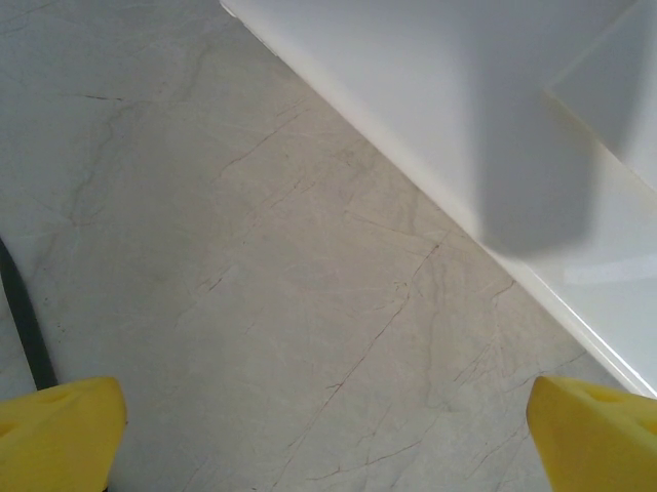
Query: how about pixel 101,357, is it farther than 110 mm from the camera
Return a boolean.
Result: true
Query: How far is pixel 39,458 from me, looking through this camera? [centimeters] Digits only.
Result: 6.7
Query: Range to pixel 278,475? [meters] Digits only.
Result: 0.185
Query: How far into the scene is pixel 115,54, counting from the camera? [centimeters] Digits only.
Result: 21.4
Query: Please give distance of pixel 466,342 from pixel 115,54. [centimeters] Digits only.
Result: 24.7
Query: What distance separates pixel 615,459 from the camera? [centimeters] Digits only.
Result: 6.7
